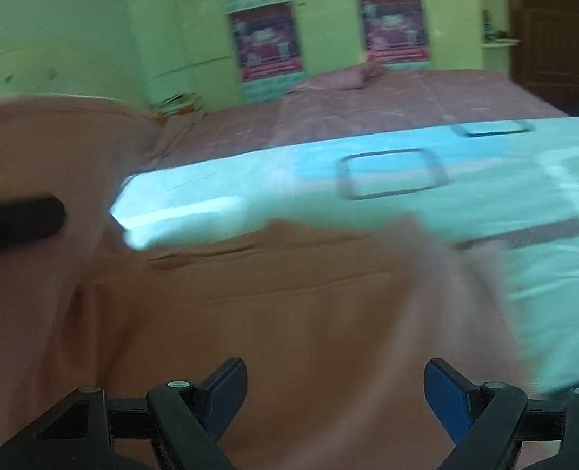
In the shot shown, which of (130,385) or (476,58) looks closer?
(130,385)

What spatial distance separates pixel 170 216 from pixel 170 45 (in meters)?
2.215

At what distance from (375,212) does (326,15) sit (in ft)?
6.945

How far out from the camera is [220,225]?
379 mm

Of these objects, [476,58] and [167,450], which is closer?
[167,450]

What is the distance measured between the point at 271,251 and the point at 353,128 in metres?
0.940

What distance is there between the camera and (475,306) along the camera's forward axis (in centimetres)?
22.4

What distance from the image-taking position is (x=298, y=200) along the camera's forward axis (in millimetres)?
386

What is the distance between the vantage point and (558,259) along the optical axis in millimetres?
244

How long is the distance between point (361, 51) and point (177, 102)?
44.46 inches

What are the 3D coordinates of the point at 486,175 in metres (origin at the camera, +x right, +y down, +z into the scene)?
(0.189, -0.061, 0.357)

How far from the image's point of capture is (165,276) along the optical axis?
313mm

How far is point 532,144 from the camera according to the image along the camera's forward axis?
39.2 centimetres

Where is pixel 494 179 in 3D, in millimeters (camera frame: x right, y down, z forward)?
(194, -57, 349)

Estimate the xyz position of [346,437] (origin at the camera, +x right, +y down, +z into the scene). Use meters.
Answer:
(0.026, 0.097, 0.175)

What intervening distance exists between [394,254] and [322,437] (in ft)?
0.474

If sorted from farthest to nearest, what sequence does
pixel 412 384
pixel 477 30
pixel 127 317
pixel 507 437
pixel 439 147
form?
pixel 477 30
pixel 439 147
pixel 127 317
pixel 412 384
pixel 507 437

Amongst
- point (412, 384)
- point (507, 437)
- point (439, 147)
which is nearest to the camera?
point (507, 437)

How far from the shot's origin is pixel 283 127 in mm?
1356

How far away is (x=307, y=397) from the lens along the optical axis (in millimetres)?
200

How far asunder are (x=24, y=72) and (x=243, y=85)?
134.4 cm

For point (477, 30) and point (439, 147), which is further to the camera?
point (477, 30)

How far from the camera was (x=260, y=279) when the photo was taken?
0.288m
